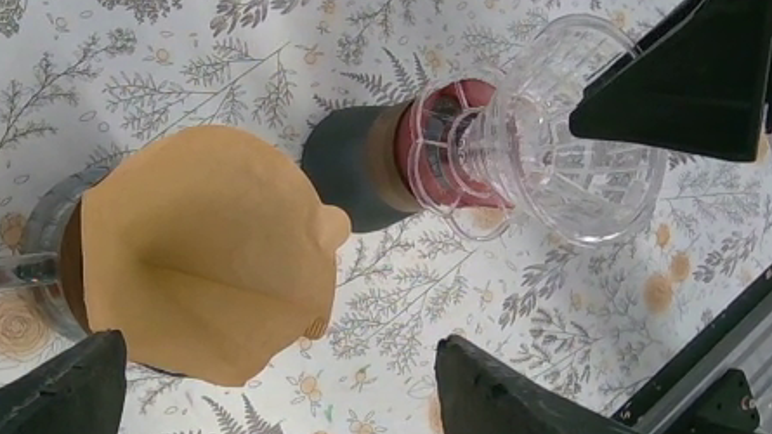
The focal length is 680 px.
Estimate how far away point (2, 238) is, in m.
0.397
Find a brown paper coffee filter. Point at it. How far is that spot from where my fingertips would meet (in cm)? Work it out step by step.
Where the fingertips would meet: pixel (276, 346), depth ≈ 14.9 cm
Brown paper coffee filter: pixel (210, 242), depth ≈ 31.6 cm
Ahead = object depth - fingertip depth = 31.6 - 14.9 = 16.7 cm
Right of the fingertips ≈ -3.3 cm
Down from the fingertips ≈ -2.7 cm
Straight-line distance = √(ahead² + right² + down²) = √(16.7² + (-3.3)² + (-2.7)²) = 17.2 cm
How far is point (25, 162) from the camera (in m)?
0.402
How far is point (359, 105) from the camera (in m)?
0.499
